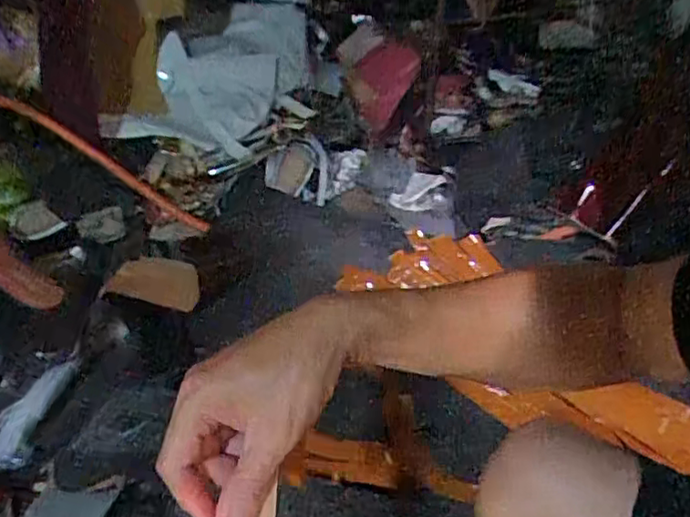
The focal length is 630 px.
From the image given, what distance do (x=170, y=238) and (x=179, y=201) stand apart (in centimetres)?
6.9

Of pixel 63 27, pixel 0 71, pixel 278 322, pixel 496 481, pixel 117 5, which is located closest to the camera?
pixel 278 322

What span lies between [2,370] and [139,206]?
39.7 centimetres

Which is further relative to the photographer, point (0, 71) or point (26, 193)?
point (0, 71)

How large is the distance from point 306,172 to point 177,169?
24.8 centimetres

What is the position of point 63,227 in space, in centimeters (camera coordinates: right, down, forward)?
(-49.5, -5.5, 109.7)

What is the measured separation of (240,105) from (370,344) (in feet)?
3.63

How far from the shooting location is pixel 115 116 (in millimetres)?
1209

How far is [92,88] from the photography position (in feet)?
3.85

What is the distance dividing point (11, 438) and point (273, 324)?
58.0 centimetres

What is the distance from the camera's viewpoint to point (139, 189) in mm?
1123

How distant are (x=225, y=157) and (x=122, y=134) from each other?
211mm

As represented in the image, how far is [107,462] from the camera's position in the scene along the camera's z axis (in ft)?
2.47

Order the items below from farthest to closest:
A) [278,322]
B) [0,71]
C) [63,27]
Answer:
[0,71]
[63,27]
[278,322]

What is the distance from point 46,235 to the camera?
1.09 metres

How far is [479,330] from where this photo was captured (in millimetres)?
411

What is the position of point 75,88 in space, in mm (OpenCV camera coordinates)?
(-515, -324, 1187)

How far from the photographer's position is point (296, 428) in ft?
1.13

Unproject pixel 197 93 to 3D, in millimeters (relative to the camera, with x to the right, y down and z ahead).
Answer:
(-333, -373, 1407)

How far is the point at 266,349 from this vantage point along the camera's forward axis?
0.36 metres

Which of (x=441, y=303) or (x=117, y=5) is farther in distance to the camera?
(x=117, y=5)

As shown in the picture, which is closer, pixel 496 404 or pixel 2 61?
pixel 496 404

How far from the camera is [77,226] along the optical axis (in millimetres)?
1100
